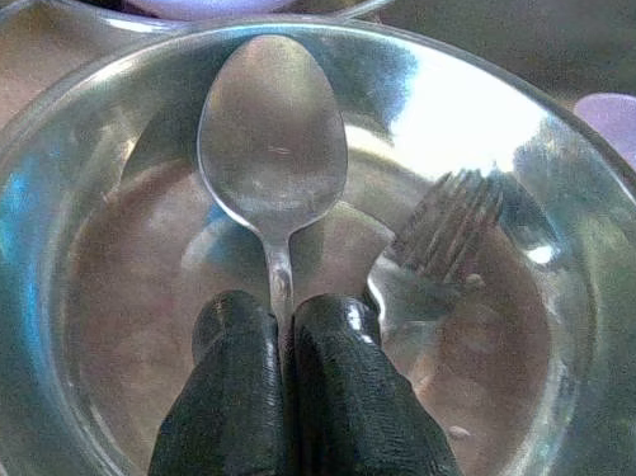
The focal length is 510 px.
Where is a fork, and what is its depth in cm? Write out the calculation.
Position in the image: (446, 222)
Opposite edges: (400, 231), (461, 270)
Apparent span = sqrt((461 - 400)**2 + (270 - 231)**2) = 72 px
Physical span ~ 2.1 cm
Depth = focal length * physical span / apparent span = 510 * 2.1 / 72 = 14.9 cm
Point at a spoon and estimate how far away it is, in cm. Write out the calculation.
Position in the image: (271, 141)
Opposite edges: (223, 210), (347, 148)
Apparent span = sqrt((347 - 223)**2 + (210 - 148)**2) = 139 px
Physical span ~ 3.8 cm
Depth = focal length * physical span / apparent span = 510 * 3.8 / 139 = 13.9 cm
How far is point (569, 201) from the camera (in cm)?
14.6
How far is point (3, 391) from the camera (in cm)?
10.6
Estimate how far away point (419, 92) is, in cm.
15.4
